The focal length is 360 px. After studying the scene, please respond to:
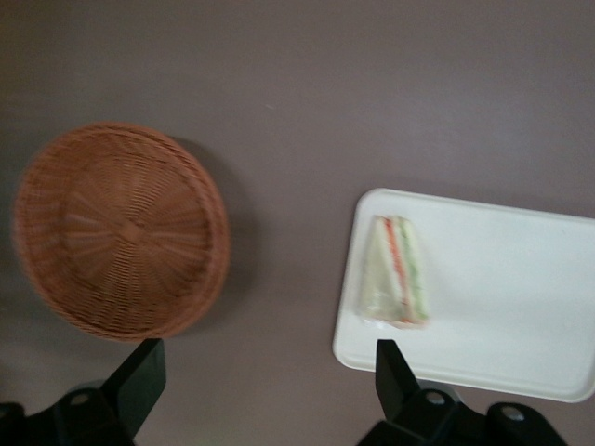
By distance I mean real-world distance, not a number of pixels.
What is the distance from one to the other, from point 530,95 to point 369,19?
22.6cm

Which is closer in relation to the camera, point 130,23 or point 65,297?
point 130,23

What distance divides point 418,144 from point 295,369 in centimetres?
36.9

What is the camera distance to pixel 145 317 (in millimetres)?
506

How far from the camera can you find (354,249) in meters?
0.50

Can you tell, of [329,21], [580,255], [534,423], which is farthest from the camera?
[580,255]

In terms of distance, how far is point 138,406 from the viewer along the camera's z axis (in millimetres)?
124

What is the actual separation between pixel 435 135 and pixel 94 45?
46.8 centimetres

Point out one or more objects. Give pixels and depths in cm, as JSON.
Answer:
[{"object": "cream tray", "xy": [521, 306], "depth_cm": 50.2}, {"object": "round wicker basket", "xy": [121, 233], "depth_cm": 50.8}, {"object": "sandwich", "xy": [399, 270], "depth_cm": 49.7}]

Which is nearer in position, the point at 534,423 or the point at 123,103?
the point at 534,423

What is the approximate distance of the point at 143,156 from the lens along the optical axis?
486 millimetres

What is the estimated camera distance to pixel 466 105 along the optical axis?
18.22 inches

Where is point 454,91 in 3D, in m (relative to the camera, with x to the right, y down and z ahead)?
(0.198, -0.175, 0.461)

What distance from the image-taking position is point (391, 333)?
520 mm

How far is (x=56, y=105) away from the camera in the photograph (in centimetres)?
49.4

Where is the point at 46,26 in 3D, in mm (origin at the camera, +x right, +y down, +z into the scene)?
(-336, -267, 477)

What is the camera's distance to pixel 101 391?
111 millimetres

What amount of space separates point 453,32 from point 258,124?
0.27 metres
